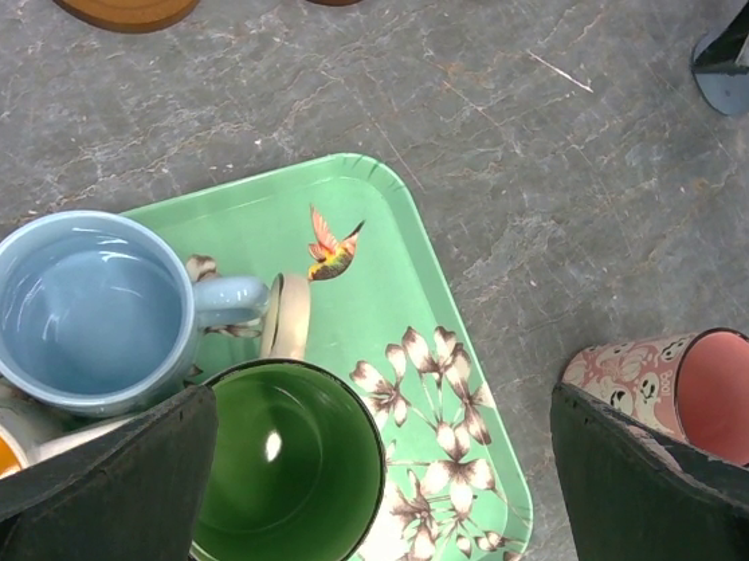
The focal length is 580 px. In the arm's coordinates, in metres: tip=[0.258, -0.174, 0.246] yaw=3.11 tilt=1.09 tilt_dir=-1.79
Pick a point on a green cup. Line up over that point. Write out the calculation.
Green cup: at (293, 493)
Spot straight below the gripper: (269, 413)
Error right in the picture ~ 0.012 m
Error up in the picture ~ -0.045 m
Picture right, in the arm's axes = (cos(yaw), sin(yaw)) = (cos(3.11), sin(3.11)) = (-1.000, 0.032)
Picture up, in the arm's axes = (-sin(yaw), cos(yaw)) = (-0.032, -1.000)
Move = error right * picture right + error up * picture up = 0.012 * (-1.000, 0.032) + (-0.045) * (-0.032, -1.000) = (-0.011, 0.045) m
New position = tip + move = (0.258, -0.174) + (-0.011, 0.045) = (0.247, -0.129) m
Distance to move = sqrt((-0.011)**2 + 0.045**2) = 0.046 m
Lined up before moving (within 0.02 m)? 0.046 >= 0.02, so no
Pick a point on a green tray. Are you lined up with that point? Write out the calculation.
Green tray: at (447, 540)
Spot straight below the gripper: (269, 413)
Error right in the picture ~ 0.128 m
Error up in the picture ~ -0.086 m
Picture right, in the arm's axes = (cos(yaw), sin(yaw)) = (cos(3.11), sin(3.11)) = (-1.000, 0.032)
Picture up, in the arm's axes = (-sin(yaw), cos(yaw)) = (-0.032, -1.000)
Move = error right * picture right + error up * picture up = 0.128 * (-1.000, 0.032) + (-0.086) * (-0.032, -1.000) = (-0.125, 0.090) m
New position = tip + move = (0.258, -0.174) + (-0.125, 0.090) = (0.133, -0.084) m
Distance to move = sqrt((-0.125)**2 + 0.090**2) = 0.154 m
Lined up (within 0.02 m)? 0.154 >= 0.02, so no
